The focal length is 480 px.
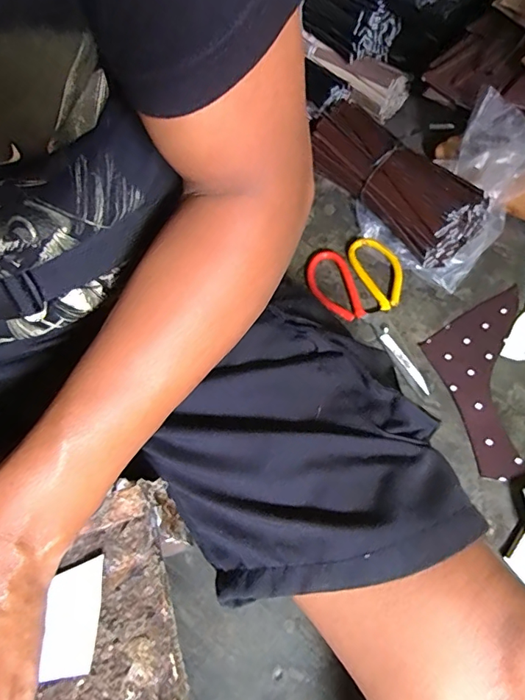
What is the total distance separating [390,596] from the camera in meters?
0.273

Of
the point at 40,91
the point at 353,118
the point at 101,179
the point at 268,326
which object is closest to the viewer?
the point at 40,91

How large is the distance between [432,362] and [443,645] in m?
0.305

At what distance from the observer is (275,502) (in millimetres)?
306

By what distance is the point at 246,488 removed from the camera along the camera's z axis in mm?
314

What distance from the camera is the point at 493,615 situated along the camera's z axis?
10.18 inches

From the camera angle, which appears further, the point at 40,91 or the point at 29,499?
the point at 29,499

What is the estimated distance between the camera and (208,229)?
0.261 m

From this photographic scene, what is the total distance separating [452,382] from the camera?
0.498m

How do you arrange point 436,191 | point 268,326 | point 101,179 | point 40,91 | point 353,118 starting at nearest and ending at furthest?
point 40,91 → point 101,179 → point 268,326 → point 436,191 → point 353,118

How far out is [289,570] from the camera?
0.305 meters

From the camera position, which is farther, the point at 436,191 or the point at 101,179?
the point at 436,191

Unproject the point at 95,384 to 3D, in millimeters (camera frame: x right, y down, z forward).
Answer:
(-88, 18, 253)

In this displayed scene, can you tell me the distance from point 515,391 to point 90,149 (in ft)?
1.476

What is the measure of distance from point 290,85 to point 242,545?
281 mm

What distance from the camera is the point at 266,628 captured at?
41.4 centimetres

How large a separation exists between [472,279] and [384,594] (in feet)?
1.307

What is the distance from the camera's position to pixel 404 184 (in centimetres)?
53.9

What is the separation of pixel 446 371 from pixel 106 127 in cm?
39.8

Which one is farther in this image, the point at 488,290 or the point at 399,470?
the point at 488,290

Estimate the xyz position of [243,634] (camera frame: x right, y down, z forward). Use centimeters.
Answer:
(-1.6, 24.6, 41.5)

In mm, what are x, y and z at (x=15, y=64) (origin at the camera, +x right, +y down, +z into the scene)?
(-89, -102, 171)

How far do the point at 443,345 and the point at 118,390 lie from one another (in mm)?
381
